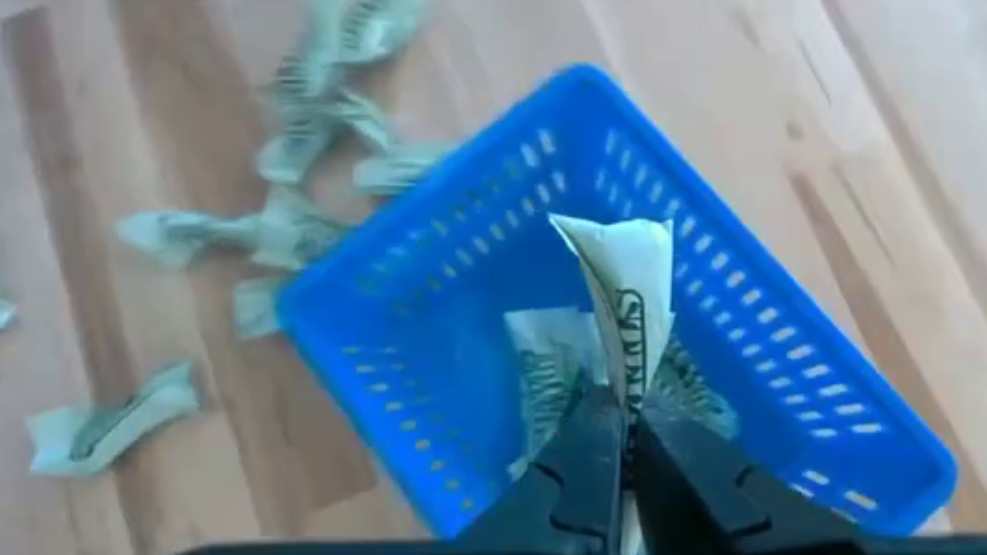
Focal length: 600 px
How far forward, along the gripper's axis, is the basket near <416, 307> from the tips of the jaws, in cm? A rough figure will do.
10 centimetres from the fingertips.
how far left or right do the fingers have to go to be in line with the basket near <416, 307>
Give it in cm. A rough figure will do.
My estimate is 6 centimetres left.
